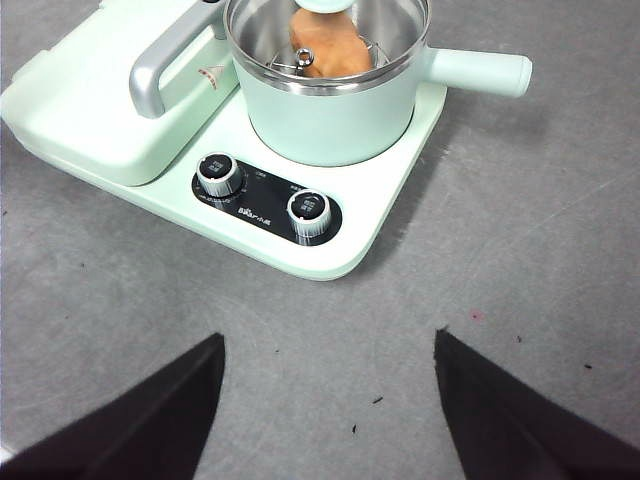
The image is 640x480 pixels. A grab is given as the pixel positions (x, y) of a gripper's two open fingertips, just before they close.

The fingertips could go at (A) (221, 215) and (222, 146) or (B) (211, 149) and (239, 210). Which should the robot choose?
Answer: B

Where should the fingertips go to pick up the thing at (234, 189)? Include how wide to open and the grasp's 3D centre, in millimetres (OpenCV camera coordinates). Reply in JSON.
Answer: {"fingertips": [[187, 166], [258, 190]], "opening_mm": 68, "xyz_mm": [-89, -50, 377]}

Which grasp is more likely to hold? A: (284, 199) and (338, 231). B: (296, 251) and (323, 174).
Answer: A

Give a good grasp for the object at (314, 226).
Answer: [[275, 221], [345, 212]]

